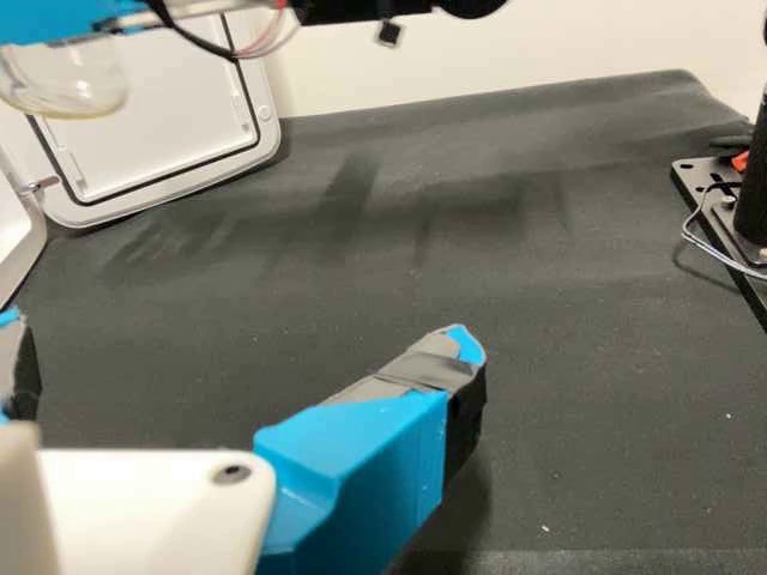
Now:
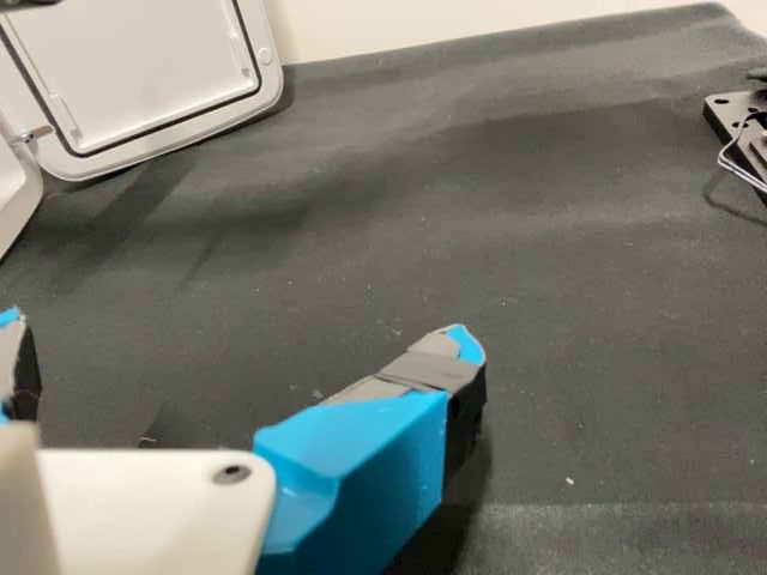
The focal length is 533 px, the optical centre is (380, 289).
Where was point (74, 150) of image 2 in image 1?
[79, 199]
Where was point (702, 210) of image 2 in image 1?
[669, 270]
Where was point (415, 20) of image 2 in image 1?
[405, 80]
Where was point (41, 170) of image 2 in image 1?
[46, 218]
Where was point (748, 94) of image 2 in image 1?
[711, 160]
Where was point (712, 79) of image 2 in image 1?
[679, 145]
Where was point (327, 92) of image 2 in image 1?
[322, 145]
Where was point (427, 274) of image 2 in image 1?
[415, 326]
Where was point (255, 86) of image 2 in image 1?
[254, 140]
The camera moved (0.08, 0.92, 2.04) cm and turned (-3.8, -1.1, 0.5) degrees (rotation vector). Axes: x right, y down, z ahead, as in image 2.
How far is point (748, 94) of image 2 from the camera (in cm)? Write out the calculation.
In image 1: (711, 160)
Lens distortion: too large to triangulate
Depth by eye: about 39.4 cm
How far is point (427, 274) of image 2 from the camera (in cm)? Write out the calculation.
In image 1: (415, 326)
Lens distortion: small
Corrected for the turn = (415, 326) rotated by (3.8, 1.1, -0.5) degrees = (425, 290)
Disparity in y = 290 - 274 = 16 px
Pixels from centre = 290 - 289 = 1 px
Depth = (focal length * move down - pixels from centre * move ahead) / disparity = (533 * 0.92 - 1 * 2.04) / 16 = (490.36 - 2.04) / 16 = 488.32 / 16 = 30.5 cm
